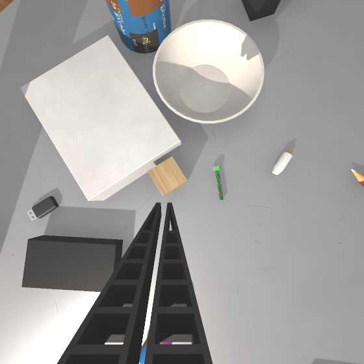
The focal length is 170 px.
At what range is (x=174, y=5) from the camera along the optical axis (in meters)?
0.247

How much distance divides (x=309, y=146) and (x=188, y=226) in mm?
193

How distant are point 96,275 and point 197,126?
22.1 cm

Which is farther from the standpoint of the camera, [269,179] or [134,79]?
[269,179]

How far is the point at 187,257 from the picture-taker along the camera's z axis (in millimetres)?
213

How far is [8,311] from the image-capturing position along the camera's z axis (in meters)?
0.209

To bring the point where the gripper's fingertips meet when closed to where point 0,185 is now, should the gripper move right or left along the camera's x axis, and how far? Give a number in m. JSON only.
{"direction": "left", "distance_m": 0.229}

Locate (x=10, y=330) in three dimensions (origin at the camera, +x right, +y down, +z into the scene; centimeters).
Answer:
(-21.1, 18.3, 20.7)

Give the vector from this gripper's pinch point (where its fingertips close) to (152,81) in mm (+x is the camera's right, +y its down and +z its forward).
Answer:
(-30, -159, 125)

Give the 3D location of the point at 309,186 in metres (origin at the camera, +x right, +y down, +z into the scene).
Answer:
(0.166, 0.006, 0.220)

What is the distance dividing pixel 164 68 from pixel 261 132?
0.496 feet

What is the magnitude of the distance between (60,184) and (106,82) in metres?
0.143

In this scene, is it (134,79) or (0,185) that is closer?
(134,79)

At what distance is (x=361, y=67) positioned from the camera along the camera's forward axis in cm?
23.5

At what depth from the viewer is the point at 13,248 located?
0.216 meters

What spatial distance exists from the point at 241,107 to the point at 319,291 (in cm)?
24.6

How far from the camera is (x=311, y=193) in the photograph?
0.219 meters

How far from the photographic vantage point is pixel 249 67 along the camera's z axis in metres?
0.210

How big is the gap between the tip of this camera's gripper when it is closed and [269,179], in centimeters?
17.0

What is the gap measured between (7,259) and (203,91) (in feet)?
1.104

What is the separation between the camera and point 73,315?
208 millimetres

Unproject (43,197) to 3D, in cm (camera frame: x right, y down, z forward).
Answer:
(-18.3, 2.0, 22.2)

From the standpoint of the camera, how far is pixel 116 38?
242mm
